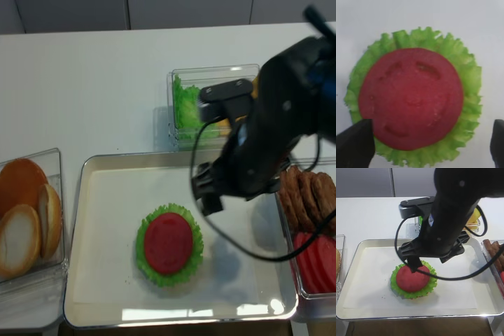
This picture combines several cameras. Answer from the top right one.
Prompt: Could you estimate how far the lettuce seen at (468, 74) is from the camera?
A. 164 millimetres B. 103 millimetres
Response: A. 164 millimetres

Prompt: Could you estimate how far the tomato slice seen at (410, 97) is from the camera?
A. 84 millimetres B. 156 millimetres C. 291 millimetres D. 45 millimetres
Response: B. 156 millimetres

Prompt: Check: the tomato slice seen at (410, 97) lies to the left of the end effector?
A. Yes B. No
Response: A. Yes

